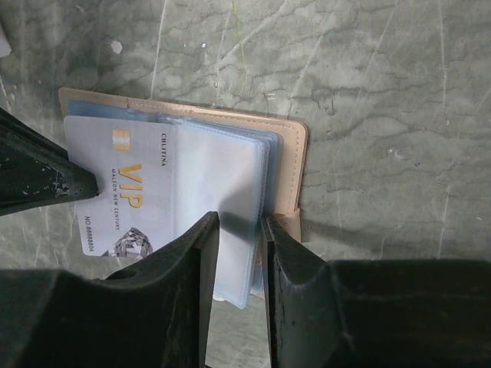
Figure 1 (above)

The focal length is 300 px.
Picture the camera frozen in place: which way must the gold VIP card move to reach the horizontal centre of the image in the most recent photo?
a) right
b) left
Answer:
a
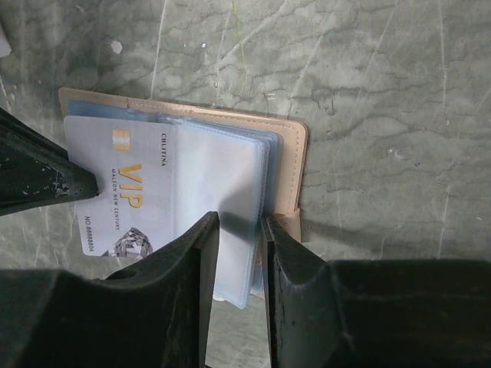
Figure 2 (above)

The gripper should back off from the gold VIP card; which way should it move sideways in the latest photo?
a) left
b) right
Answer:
b
